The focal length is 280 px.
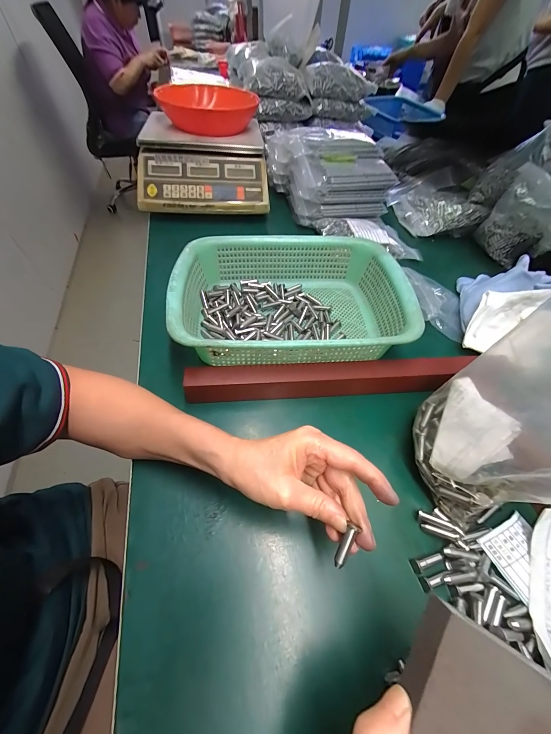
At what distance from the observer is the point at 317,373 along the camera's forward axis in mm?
320

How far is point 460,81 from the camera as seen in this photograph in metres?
1.035

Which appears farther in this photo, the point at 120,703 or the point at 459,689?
the point at 120,703

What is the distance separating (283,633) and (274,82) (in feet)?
3.435

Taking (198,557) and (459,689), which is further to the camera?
(198,557)

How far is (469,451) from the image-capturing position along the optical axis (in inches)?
9.50

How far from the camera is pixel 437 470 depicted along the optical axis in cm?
25.9

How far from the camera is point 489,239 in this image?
1.779 ft

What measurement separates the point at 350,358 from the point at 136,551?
286 mm

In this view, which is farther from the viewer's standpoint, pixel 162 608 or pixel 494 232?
pixel 494 232

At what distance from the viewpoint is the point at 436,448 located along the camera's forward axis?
26.1 centimetres

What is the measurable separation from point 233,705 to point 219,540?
0.323 ft

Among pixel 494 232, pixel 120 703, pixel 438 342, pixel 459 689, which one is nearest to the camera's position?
pixel 459 689

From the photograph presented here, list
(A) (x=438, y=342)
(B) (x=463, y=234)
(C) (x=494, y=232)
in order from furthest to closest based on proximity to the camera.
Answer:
1. (B) (x=463, y=234)
2. (C) (x=494, y=232)
3. (A) (x=438, y=342)

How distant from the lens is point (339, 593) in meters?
0.257

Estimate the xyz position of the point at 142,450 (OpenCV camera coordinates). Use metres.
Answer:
(-0.123, 0.077, 0.256)

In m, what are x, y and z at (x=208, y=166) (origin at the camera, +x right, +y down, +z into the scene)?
(-0.131, -0.391, 0.542)

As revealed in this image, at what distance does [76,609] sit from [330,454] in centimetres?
35.4

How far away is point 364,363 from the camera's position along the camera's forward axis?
13.14 inches

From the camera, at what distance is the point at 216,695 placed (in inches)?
7.56

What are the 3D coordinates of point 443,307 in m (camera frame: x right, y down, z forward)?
(0.261, -0.093, 0.431)

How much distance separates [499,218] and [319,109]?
1.899 ft

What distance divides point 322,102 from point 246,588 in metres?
1.041
